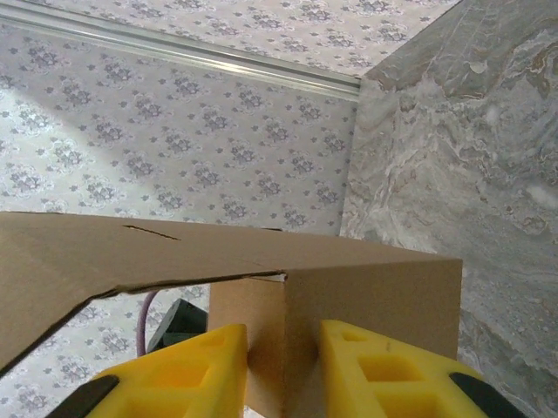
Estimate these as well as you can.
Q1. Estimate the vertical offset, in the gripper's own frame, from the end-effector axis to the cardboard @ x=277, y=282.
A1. up by 1.8 centimeters

